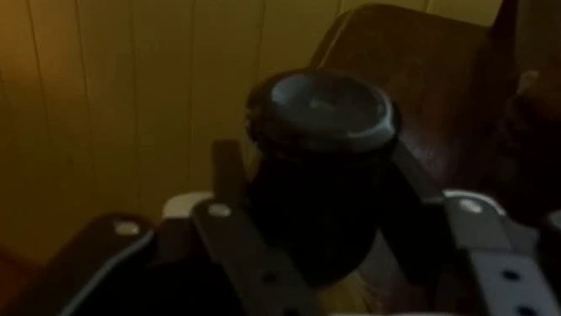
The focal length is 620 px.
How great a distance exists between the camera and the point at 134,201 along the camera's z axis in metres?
0.945

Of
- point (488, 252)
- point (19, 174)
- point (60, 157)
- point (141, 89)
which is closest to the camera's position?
point (488, 252)

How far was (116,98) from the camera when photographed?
2.678 feet

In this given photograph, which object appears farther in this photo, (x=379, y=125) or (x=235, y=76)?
(x=235, y=76)

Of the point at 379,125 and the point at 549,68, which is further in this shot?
the point at 549,68

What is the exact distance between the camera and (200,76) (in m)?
0.733

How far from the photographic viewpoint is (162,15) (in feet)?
2.281

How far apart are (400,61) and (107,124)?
1.871ft

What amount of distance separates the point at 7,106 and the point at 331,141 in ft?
2.968

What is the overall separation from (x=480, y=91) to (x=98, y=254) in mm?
303

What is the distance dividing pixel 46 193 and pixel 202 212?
39.07 inches

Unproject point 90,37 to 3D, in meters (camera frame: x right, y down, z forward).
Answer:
(-0.243, -0.154, 0.763)

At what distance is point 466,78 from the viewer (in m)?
0.377

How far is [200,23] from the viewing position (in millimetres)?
683

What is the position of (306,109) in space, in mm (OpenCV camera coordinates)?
(6, -12, 148)

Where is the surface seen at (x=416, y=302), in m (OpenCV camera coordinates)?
(0.053, 0.057, 0.262)

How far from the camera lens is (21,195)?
3.527 feet

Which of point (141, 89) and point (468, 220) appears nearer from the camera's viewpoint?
point (468, 220)

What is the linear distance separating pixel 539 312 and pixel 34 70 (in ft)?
2.816

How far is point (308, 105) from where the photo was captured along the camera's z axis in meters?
0.150

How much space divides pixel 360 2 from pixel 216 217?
50.5 centimetres

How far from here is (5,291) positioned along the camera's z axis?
1192 mm

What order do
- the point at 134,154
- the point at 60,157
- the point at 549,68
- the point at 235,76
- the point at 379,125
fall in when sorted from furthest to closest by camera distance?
the point at 60,157, the point at 134,154, the point at 235,76, the point at 549,68, the point at 379,125
